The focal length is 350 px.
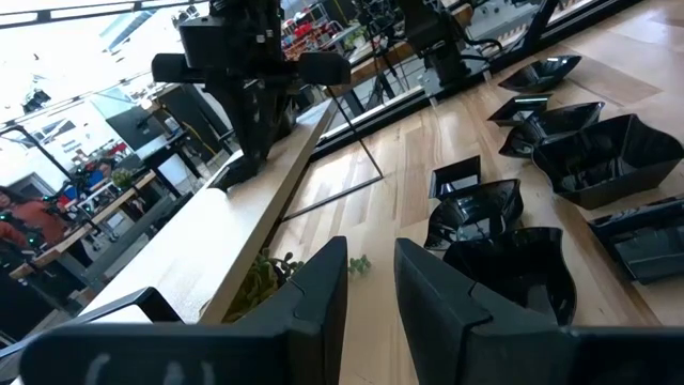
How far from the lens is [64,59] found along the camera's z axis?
13.377ft

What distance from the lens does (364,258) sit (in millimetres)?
402

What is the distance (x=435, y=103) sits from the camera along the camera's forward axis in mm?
747

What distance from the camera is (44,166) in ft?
11.67

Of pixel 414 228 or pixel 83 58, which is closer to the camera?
pixel 414 228

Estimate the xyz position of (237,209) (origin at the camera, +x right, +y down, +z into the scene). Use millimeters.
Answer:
(-97, 12, 315)

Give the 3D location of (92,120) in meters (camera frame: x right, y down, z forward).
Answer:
(-3.048, -0.910, 4.143)

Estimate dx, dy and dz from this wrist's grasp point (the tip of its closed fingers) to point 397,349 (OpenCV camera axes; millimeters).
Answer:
(33, 106, 172)

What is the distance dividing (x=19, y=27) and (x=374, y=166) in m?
5.12

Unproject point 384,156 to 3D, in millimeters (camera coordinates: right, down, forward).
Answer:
(78, -76, 676)

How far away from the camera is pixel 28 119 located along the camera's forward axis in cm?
370.3

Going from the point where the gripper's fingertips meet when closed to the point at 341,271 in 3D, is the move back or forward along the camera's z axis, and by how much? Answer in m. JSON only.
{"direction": "back", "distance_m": 0.028}

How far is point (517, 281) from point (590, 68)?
0.43 meters

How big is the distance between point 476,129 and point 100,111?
196.37 inches

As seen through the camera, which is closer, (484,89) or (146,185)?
(484,89)

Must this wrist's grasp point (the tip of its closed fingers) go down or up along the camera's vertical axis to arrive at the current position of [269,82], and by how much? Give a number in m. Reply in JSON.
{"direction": "up", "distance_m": 0.127}

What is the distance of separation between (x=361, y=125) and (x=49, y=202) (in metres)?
3.91

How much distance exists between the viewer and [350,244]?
473mm

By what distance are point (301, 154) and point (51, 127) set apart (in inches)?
187.96

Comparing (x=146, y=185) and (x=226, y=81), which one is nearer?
(x=226, y=81)

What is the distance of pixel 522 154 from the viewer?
0.40 metres

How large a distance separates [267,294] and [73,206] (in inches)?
160.92

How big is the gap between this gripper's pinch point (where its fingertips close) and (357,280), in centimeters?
28.0

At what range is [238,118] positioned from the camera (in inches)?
13.62

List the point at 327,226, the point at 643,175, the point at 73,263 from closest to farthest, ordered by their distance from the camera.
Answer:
the point at 643,175 → the point at 327,226 → the point at 73,263

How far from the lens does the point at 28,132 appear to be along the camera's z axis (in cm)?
363.8

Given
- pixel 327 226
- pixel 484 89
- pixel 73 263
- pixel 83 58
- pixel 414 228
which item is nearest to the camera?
pixel 414 228
